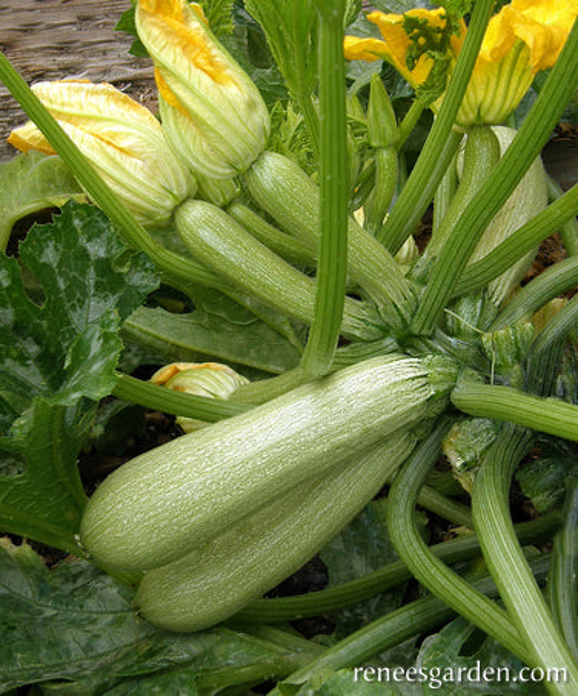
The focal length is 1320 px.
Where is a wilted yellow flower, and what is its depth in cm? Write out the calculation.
Position in the image: (114, 145)
Edges: (34, 85), (183, 198)
Size in the image = sqrt((183 - 34)^2 + (198 - 85)^2) = 187 px
Physical size ≈ 8.6 cm
Depth = focal length * physical size / size in the image = 1320 * 8.6 / 187 = 60.7 cm
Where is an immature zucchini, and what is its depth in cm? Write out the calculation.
Position in the image: (248, 463)
Edges: (85, 546), (426, 371)
Size in the image = sqrt((426 - 85)^2 + (546 - 371)^2) = 383 px
Physical size ≈ 16.3 cm
Depth = focal length * physical size / size in the image = 1320 * 16.3 / 383 = 56.2 cm
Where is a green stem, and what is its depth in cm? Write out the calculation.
Position in the image: (380, 580)
Edges: (239, 619), (558, 521)
Size in the image = sqrt((558 - 239)^2 + (619 - 521)^2) = 334 px
Physical size ≈ 16.3 cm
Depth = focal length * physical size / size in the image = 1320 * 16.3 / 334 = 64.4 cm
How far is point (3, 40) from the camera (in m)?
0.863
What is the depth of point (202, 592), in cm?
60.4
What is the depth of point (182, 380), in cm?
67.0
